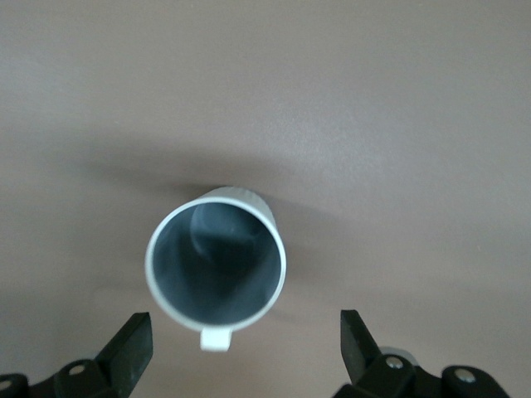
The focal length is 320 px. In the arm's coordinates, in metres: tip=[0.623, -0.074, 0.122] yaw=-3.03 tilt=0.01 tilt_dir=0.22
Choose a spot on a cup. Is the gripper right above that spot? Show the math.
Cup: pixel (216, 253)
Going straight down, the gripper lands at: (254, 251)
Error right in the image ~ -0.033 m
Error up in the image ~ -0.001 m
Image right, in the arm's axes = (cos(yaw), sin(yaw)) = (cos(-3.03), sin(-3.03)) = (-0.994, -0.111)
Image up, in the arm's axes = (-sin(yaw), cos(yaw)) = (0.111, -0.994)
Move = error right * image right + error up * image up = -0.033 * (-0.994, -0.111) + (-0.001) * (0.111, -0.994) = (0.033, 0.005) m
New position = tip + move = (0.623, -0.074) + (0.033, 0.005) = (0.656, -0.069) m
Length of the move = sqrt(0.033**2 + 0.005**2) = 0.033 m
Lined up (within 0.02 m)? 0.033 >= 0.02, so no
